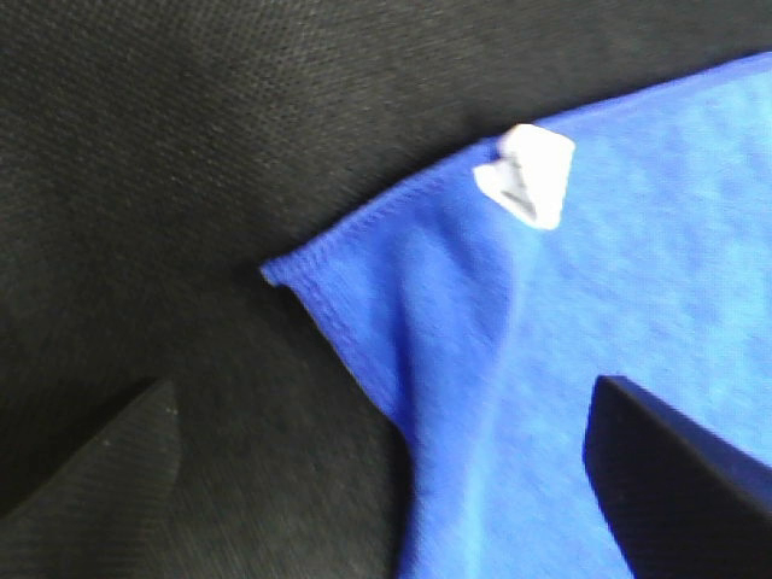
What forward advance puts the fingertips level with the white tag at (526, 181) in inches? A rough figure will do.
2 in

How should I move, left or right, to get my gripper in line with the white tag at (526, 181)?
right

